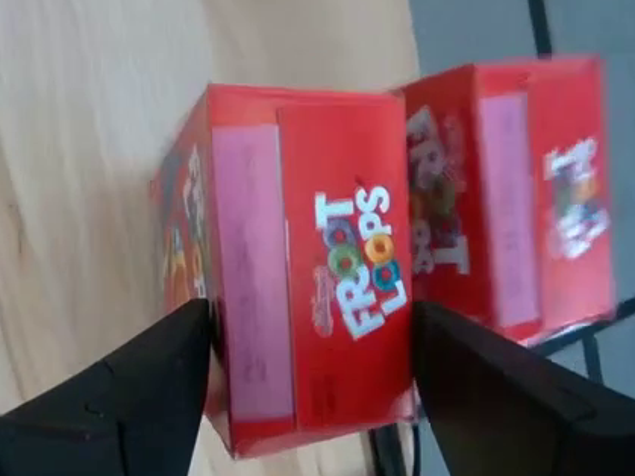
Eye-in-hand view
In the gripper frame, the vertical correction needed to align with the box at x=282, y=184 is 3 cm up.
